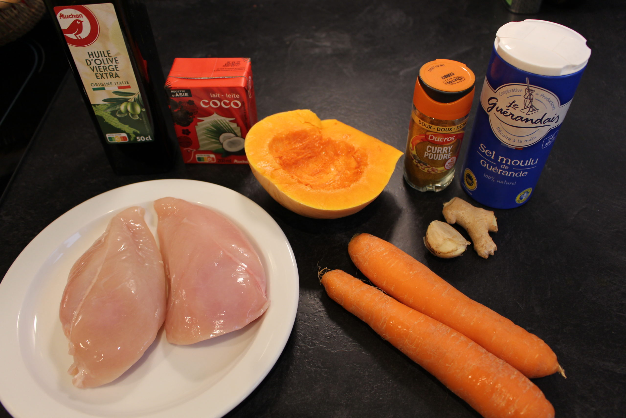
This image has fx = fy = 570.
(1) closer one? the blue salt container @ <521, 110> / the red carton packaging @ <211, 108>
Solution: The blue salt container
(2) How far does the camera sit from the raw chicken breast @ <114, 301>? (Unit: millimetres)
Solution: 415 millimetres
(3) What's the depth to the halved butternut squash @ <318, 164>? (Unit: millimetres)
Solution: 531 millimetres
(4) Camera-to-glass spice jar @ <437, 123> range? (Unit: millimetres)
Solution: 476 millimetres
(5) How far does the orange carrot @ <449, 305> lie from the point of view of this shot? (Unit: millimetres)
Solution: 445 millimetres
